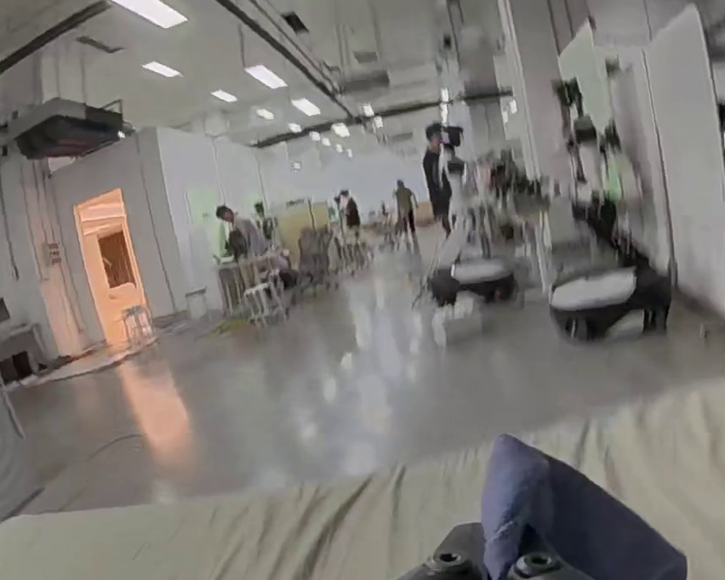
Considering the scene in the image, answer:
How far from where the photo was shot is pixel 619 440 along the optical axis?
0.690m

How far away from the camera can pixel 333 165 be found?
22.808 feet

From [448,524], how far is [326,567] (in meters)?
0.192

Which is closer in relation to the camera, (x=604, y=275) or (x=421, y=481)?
(x=421, y=481)

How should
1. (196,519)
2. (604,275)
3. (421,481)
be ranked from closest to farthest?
(421,481), (196,519), (604,275)

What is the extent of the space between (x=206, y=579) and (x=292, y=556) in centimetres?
15.4

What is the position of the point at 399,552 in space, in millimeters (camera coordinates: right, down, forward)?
(36, 367, 616)

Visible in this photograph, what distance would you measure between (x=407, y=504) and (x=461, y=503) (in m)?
0.094

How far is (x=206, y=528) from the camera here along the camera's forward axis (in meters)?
0.817

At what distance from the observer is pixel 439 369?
2.631 m

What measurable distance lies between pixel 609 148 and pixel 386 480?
2140mm

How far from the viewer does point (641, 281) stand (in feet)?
7.314

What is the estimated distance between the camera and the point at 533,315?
3.074 m

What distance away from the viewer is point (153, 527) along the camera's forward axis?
34.26 inches

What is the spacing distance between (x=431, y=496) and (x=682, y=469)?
40.1cm

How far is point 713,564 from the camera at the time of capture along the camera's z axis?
38.1cm

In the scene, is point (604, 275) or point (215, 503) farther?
point (604, 275)

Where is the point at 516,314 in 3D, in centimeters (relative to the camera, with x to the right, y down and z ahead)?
(105.3, 16.3, 318.6)

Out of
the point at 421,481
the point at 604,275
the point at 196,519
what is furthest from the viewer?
the point at 604,275

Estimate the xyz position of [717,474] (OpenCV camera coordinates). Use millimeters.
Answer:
(489, 263, 515)

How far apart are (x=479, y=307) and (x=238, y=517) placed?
270.8cm

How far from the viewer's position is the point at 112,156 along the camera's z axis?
6.151 meters
